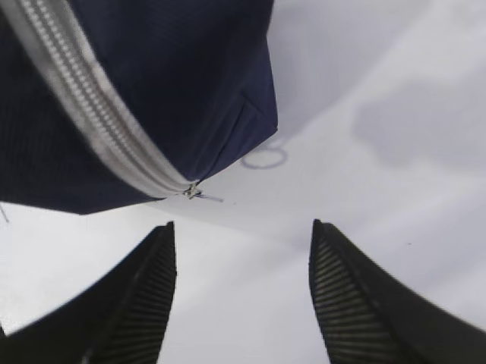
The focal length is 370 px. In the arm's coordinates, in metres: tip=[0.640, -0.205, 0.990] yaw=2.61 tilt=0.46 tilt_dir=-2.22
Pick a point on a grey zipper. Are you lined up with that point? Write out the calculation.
Grey zipper: at (63, 56)
Where the gripper would land: (224, 206)
Error right in the picture ≈ -0.046 m
Error up in the picture ≈ 0.052 m
Picture right, in the arm's axes = (cos(yaw), sin(yaw)) = (cos(2.61), sin(2.61)) = (-0.862, 0.507)
Picture up, in the arm's axes = (-sin(yaw), cos(yaw)) = (-0.507, -0.862)
Move = error right * picture right + error up * picture up = -0.046 * (-0.862, 0.507) + 0.052 * (-0.507, -0.862) = (0.013, -0.068) m
New position = tip + move = (0.640, -0.205) + (0.013, -0.068) = (0.653, -0.273) m
Length of the move = sqrt(0.013^2 + (-0.068)^2) = 0.069 m
Lined up (within 0.02 m)? 0.069 >= 0.02, so no
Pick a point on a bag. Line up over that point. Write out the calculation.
Bag: at (132, 98)
Where the gripper would land: (224, 206)
Error right in the picture ≈ -0.030 m
Error up in the picture ≈ 0.044 m
Picture right, in the arm's axes = (cos(yaw), sin(yaw)) = (cos(2.61), sin(2.61)) = (-0.862, 0.507)
Picture up, in the arm's axes = (-sin(yaw), cos(yaw)) = (-0.507, -0.862)
Move = error right * picture right + error up * picture up = -0.030 * (-0.862, 0.507) + 0.044 * (-0.507, -0.862) = (0.004, -0.053) m
New position = tip + move = (0.640, -0.205) + (0.004, -0.053) = (0.644, -0.258) m
Length of the move = sqrt(0.004^2 + (-0.053)^2) = 0.053 m
Lined up before the move (within 0.02 m)? 0.053 >= 0.02, so no
